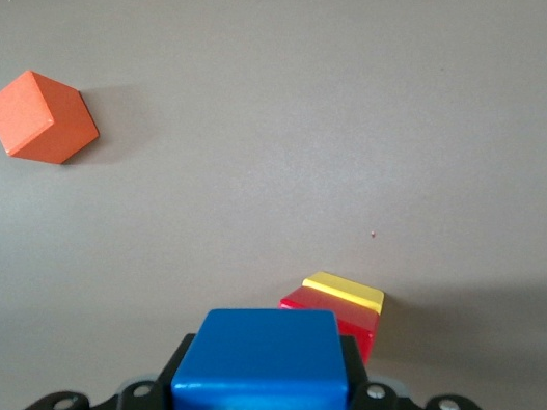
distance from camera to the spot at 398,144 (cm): 28.2
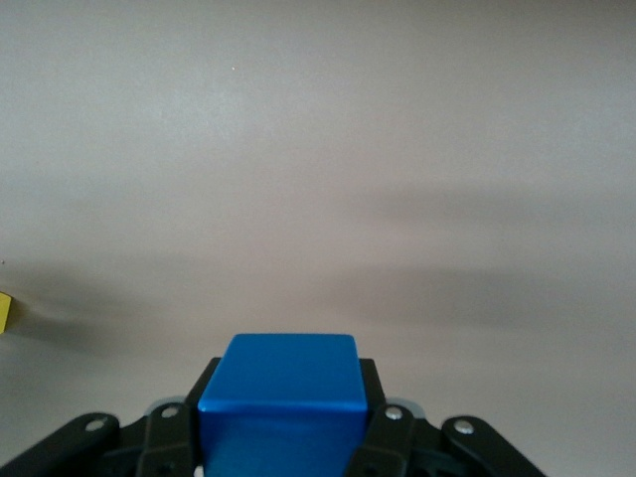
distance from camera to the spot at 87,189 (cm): 39.1
